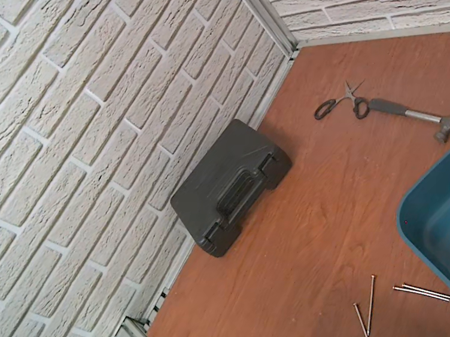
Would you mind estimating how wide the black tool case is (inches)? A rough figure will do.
roughly 9 inches
